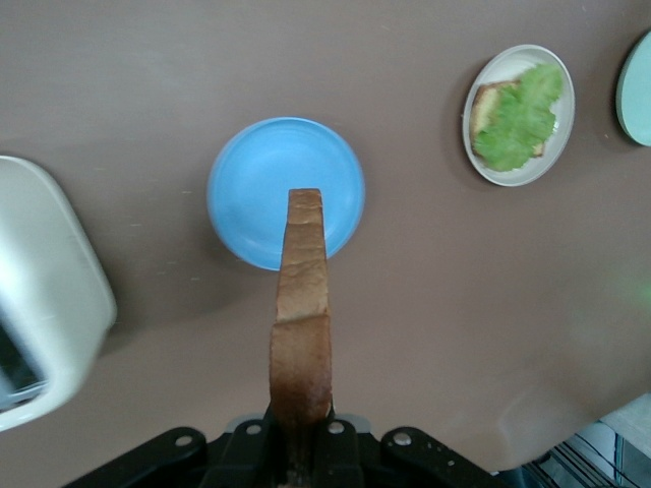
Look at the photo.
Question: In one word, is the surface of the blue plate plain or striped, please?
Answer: Plain

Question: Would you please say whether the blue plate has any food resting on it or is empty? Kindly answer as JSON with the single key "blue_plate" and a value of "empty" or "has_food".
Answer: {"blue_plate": "empty"}

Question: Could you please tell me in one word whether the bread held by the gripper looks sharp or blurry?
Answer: Sharp

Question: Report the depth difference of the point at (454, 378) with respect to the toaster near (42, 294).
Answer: Approx. 40.2 cm

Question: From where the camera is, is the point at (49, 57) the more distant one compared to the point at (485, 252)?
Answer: No

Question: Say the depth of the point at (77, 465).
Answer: Approx. 54.9 cm

